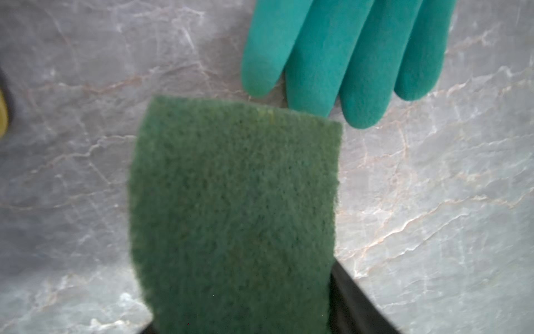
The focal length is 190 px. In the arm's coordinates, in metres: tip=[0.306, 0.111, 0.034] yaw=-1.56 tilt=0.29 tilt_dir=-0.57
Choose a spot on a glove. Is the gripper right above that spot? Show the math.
Glove: pixel (341, 58)
Going straight down, the gripper lands at: (262, 240)
Gap right in the image ≈ 0.029 m
Gap up in the image ≈ 0.094 m
Image right, in the arm's axes = (cos(yaw), sin(yaw)) = (cos(-1.56), sin(-1.56)) = (0.011, -1.000)
Image up, in the arm's axes = (-sin(yaw), cos(yaw)) = (1.000, 0.011)
Move = gap right × image right + gap up × image up = 0.029 × (0.011, -1.000) + 0.094 × (1.000, 0.011) = (0.094, -0.028) m
New position = tip + move = (0.306, 0.111) + (0.094, -0.028) = (0.400, 0.083) m
Length of the move = √(0.094² + (-0.028)²) = 0.098 m
Lined up (within 0.02 m)? 0.098 ≥ 0.02, so no
